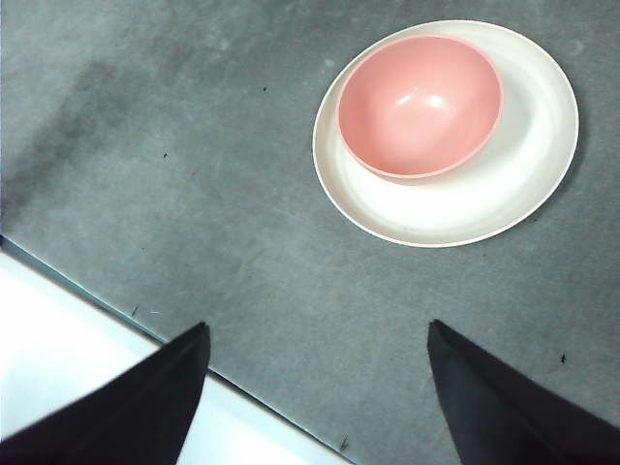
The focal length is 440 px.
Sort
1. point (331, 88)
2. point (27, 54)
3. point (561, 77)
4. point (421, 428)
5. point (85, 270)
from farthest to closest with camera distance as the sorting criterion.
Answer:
1. point (27, 54)
2. point (85, 270)
3. point (331, 88)
4. point (561, 77)
5. point (421, 428)

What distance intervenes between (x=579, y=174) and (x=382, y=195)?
0.150m

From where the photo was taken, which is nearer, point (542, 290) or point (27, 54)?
point (542, 290)

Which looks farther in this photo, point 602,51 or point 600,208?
point 602,51

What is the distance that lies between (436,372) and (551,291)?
242mm

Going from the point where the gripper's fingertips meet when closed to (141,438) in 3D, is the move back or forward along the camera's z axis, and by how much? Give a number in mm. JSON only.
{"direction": "back", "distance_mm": 38}

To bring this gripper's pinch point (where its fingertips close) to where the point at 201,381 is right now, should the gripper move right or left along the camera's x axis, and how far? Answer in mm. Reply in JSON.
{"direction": "left", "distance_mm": 31}

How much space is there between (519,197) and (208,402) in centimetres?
29.8

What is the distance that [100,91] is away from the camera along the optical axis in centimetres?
52.6

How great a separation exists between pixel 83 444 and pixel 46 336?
1.427 ft

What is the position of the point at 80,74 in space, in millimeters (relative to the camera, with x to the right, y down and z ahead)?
(-295, -196, 546)

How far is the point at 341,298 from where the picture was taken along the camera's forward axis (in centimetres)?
35.7

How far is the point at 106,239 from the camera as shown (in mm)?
450

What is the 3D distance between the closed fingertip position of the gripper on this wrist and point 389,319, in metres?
0.228

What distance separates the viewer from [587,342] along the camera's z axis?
0.298m

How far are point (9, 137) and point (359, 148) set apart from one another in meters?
0.464

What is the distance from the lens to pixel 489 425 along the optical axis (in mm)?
87

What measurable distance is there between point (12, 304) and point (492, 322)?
0.469 meters

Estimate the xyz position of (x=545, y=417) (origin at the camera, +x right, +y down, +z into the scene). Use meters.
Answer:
(0.039, 0.032, 0.075)

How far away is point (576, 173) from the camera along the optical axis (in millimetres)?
335

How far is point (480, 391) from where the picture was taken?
0.090 m

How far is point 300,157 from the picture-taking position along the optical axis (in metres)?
0.414

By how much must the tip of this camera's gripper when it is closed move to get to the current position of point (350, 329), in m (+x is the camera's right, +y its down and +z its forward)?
(0.025, 0.049, 0.224)

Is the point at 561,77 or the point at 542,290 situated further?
the point at 561,77

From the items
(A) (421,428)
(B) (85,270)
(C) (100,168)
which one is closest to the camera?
(A) (421,428)

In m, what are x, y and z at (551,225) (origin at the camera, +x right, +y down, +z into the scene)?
(0.175, -0.004, 0.328)

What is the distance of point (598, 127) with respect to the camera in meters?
0.341
